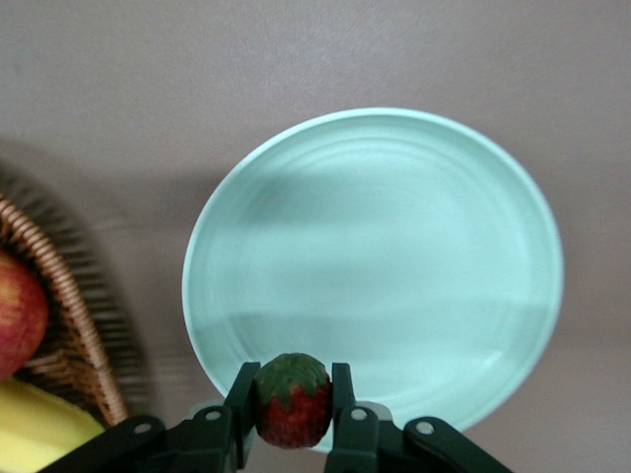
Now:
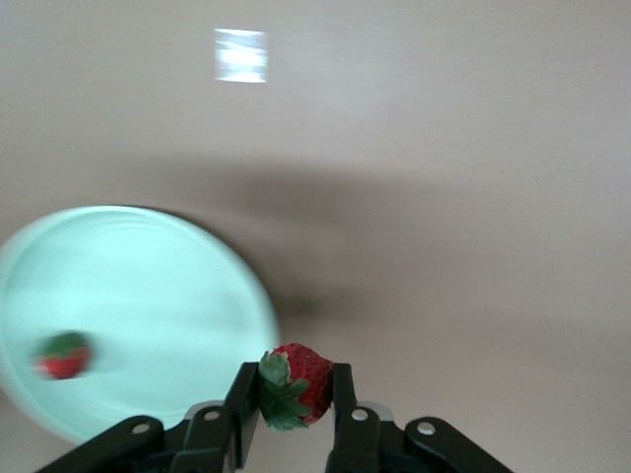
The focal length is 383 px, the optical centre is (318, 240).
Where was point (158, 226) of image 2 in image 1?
[396, 138]
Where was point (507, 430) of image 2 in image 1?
out of view
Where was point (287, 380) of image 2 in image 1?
moved
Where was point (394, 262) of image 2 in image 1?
out of view
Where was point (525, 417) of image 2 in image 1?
out of view
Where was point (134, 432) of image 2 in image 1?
on the gripper
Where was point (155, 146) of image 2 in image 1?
[379, 29]
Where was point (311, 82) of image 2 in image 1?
out of view
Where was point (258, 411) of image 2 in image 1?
on the gripper
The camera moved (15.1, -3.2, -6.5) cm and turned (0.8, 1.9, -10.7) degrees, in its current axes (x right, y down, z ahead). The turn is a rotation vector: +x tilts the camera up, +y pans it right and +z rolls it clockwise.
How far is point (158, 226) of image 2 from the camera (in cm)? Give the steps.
Match in image 1: (396, 138)
Lens distortion: small
Without the rotation = (396, 138) rotated by (-0.8, -1.9, 10.7) degrees = (400, 159)
Shift in x = 400 − 158 = 242 px
Pixels from centre = 400 − 318 = 82 px
Depth = (focal length × move right − pixels from centre × move ahead) ÷ shift = (383 × 15.1 − 82 × (-6.5)) ÷ 242 = (5783.3 − (-533)) ÷ 242 = 6316.3 ÷ 242 = 26.1 cm
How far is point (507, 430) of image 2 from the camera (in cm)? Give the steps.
Match in image 1: out of view, so can't triangulate
Depth by eye ≈ 32.0 cm
